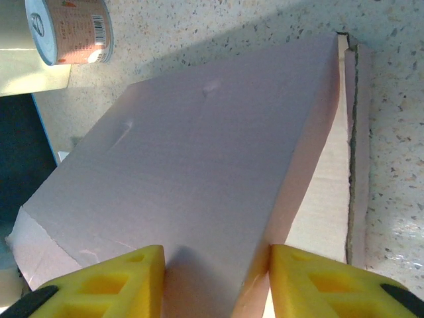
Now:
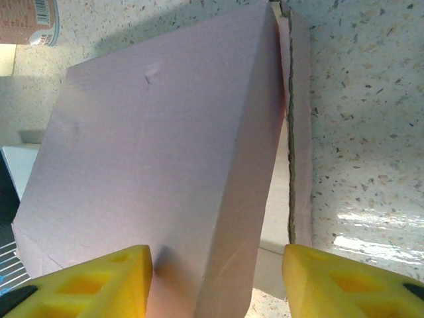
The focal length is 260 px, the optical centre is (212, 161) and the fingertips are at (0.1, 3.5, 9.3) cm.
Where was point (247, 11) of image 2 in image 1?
[314, 41]
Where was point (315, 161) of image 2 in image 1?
[369, 179]
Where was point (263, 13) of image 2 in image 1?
[330, 43]
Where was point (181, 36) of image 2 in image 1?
[245, 60]
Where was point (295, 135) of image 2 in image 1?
[356, 158]
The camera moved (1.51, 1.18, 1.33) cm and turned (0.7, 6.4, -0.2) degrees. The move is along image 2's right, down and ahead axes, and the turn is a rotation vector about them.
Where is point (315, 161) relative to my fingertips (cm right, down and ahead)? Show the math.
Match in image 1: (369, 179)
Lens distortion: small
Corrected for the turn = (369, 179) rotated by (-0.7, -6.4, 0.2) degrees = (332, 182)
Parallax in y = 182 - 161 = 21 px
Pixels from centre = 182 - 161 = 21 px
Depth = (focal length * move down - pixels from centre * move ahead) / parallax = (260 * 1.18 - 21 * 1.33) / 21 = (306.8 - 27.93) / 21 = 278.87 / 21 = 13.3 cm
Right of the camera = (x - centre x) * depth / focal length = (315 - 212) * 13.3 / 260 = 5.3 cm
Down from the camera = (y - centre y) * depth / focal length = (161 - 161) * 13.3 / 260 = 0.0 cm
From the fingertips = (right, down, depth) - fingertips = (5.3, 0.0, 13.3) - (0.1, 3.5, 9.3) = (5.2, -3.5, 4.0) cm
Would closing now pinch that exact spot? no
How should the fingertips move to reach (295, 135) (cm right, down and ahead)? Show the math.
Match in image 1: (356, 158)
Lens distortion: small
Corrected for the turn = (356, 158) rotated by (-0.7, -6.4, 0.2) degrees = (320, 162)
Parallax in y = 162 - 135 = 27 px
Pixels from centre = 162 - 161 = 1 px
Depth = (focal length * move down - pixels from centre * move ahead) / parallax = (260 * 1.18 - 1 * 1.33) / 27 = (306.8 - 1.33) / 27 = 305.47 / 27 = 11.3 cm
Right of the camera = (x - centre x) * depth / focal length = (295 - 212) * 11.3 / 260 = 3.6 cm
Down from the camera = (y - centre y) * depth / focal length = (135 - 161) * 11.3 / 260 = -1.1 cm
From the fingertips = (right, down, depth) - fingertips = (3.6, -1.1, 11.3) - (0.1, 3.5, 9.3) = (3.5, -4.6, 2.0) cm
Would closing now pinch that exact spot? no
